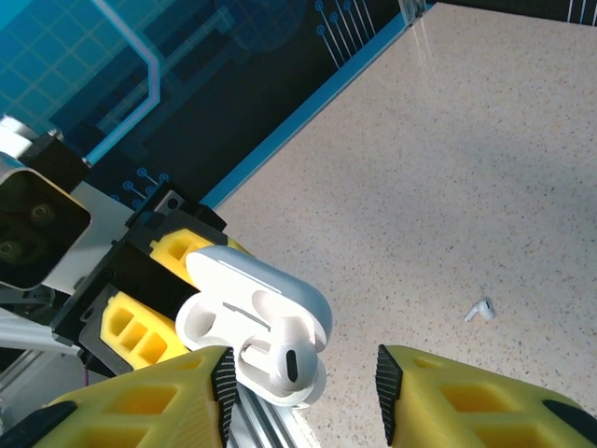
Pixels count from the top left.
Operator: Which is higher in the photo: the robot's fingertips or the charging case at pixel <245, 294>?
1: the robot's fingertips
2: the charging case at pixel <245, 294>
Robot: 2
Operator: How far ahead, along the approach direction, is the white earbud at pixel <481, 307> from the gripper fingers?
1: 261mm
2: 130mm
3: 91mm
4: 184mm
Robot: 1
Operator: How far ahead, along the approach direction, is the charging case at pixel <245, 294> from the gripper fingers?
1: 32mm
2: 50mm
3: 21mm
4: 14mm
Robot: 1
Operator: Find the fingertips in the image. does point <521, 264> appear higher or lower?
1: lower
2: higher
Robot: 2
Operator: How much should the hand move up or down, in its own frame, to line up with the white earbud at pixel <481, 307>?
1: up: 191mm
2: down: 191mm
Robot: 2
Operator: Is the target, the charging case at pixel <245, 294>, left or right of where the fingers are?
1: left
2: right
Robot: 1
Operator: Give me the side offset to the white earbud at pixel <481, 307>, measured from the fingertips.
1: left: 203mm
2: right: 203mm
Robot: 2
